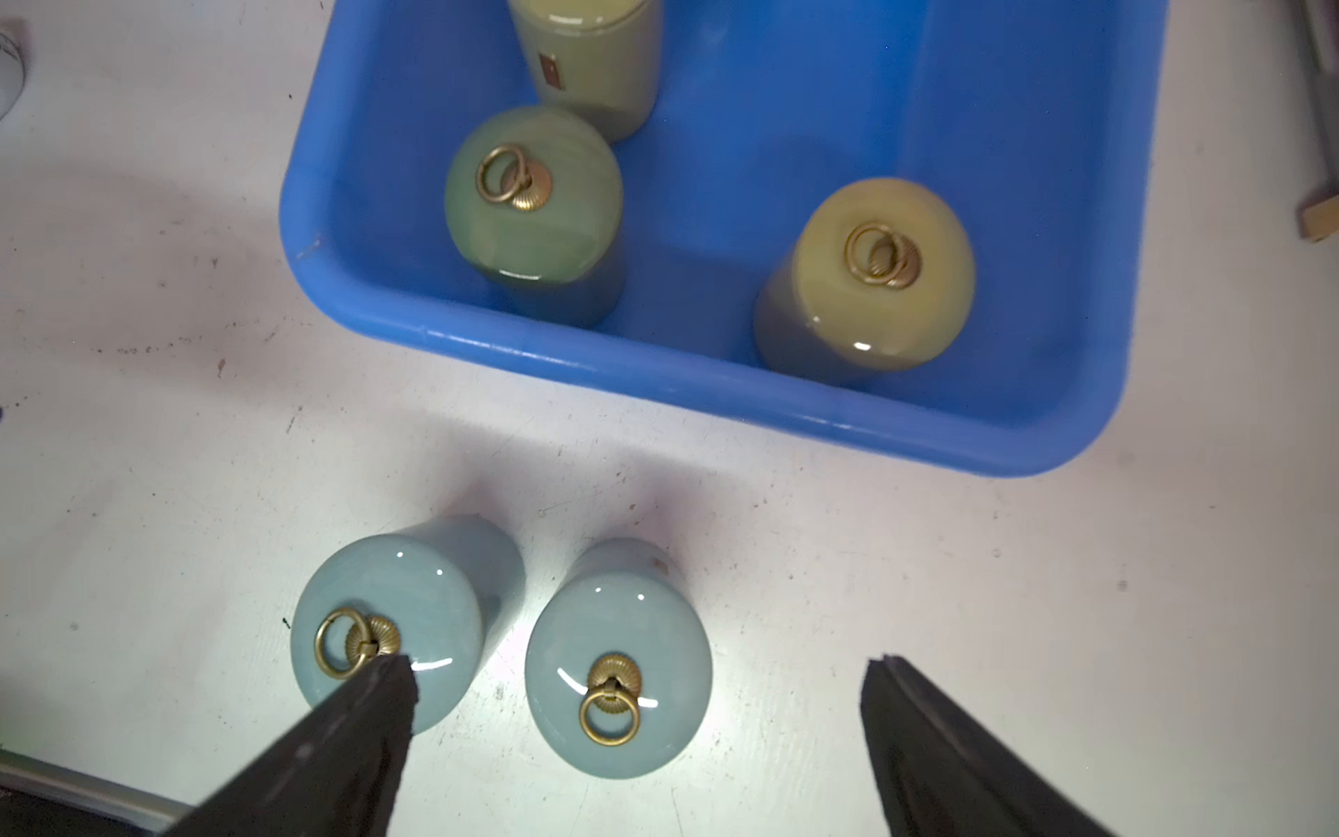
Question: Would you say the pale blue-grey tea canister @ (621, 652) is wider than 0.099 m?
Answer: Nope.

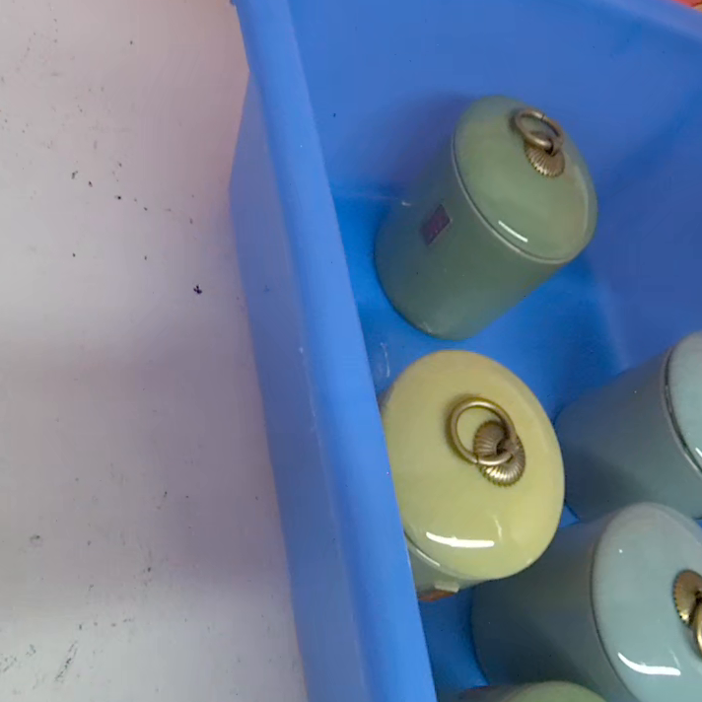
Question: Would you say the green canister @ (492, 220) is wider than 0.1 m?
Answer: Nope.

